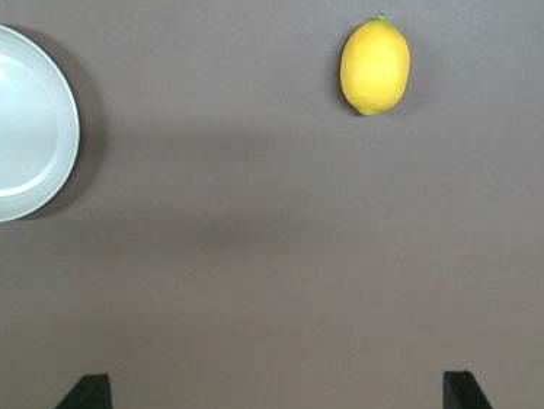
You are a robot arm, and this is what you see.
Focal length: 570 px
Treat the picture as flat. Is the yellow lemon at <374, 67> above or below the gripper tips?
above
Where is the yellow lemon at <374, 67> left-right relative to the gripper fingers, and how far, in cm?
right: 6.6cm
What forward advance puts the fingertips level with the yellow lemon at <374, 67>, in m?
0.351m
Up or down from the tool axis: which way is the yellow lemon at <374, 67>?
up
